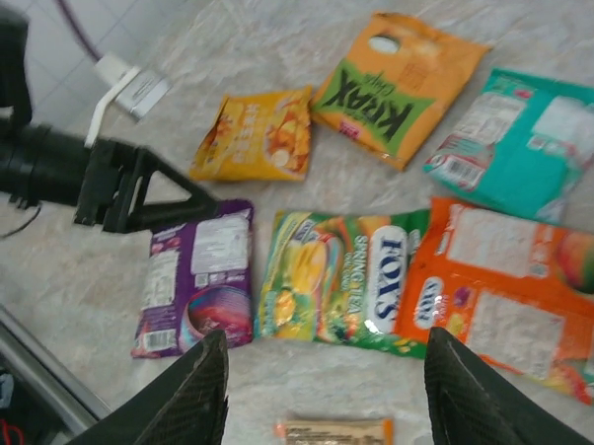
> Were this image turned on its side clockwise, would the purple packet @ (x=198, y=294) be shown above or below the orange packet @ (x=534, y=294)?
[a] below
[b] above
[b] above
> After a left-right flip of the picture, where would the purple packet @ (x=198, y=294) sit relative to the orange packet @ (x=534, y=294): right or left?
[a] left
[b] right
[b] right
